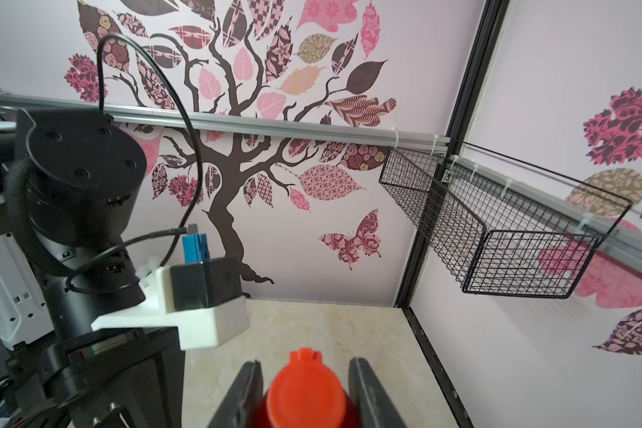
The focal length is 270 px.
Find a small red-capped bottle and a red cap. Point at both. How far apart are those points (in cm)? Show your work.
Small red-capped bottle: pixel (306, 423), depth ≈ 7.2 cm
Red cap: pixel (306, 395), depth ≈ 7.7 cm
Gap in the image plane ≈ 0.4 cm
Depth gap = 7.7 - 7.2 = 0.5 cm
Total distance = √(gap in the image plane² + depth gap²) = √(0.4² + 0.5²) = 0.6 cm
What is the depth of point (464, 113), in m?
0.606
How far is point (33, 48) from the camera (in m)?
0.528
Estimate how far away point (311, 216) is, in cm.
72.2
